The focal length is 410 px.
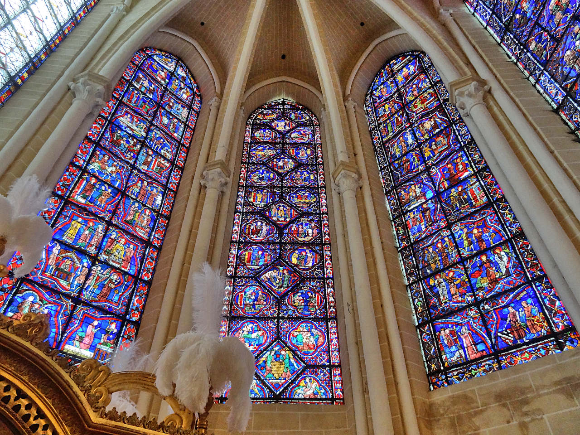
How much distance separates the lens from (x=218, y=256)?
5969 millimetres

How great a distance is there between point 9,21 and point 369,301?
6077 millimetres

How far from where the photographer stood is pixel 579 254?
13.3 ft

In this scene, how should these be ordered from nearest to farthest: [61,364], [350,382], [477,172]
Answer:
[61,364]
[350,382]
[477,172]

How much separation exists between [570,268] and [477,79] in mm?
3403

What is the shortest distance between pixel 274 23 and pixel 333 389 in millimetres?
8588

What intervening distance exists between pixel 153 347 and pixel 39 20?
16.9 ft

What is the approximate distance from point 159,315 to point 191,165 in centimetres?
321

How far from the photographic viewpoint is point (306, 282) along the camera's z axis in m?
6.45

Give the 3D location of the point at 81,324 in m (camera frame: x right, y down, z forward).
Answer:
(-2.44, 1.25, 4.83)

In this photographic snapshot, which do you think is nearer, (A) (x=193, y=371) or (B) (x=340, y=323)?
(A) (x=193, y=371)

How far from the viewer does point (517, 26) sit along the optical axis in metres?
6.89

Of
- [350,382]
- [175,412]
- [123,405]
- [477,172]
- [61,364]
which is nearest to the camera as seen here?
[61,364]

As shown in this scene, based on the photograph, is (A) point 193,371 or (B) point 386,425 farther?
(B) point 386,425

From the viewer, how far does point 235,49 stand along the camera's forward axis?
9703 millimetres

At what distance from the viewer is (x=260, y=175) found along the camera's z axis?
8.20 m

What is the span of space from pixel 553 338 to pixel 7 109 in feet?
22.2

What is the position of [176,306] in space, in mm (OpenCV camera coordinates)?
(-1428, 1120, 5191)

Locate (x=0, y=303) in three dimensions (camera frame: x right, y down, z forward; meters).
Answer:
(-3.03, 0.90, 4.32)

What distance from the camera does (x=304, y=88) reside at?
10.2 m

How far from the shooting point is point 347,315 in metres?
5.41

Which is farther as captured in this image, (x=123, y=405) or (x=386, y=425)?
(x=386, y=425)

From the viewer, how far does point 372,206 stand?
260 inches
